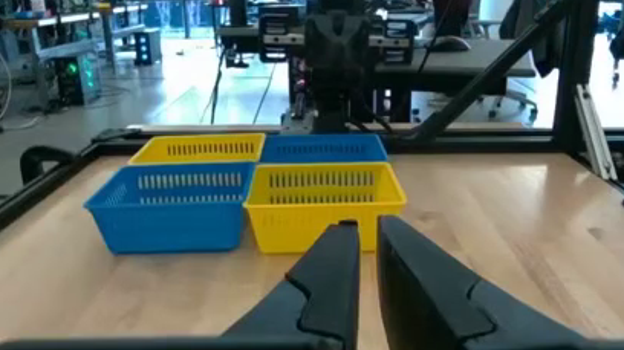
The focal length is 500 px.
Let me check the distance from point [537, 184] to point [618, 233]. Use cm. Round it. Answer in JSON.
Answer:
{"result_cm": 13}
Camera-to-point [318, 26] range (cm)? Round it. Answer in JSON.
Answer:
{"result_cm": 56}
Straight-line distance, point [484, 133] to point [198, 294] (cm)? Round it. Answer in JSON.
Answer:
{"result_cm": 55}
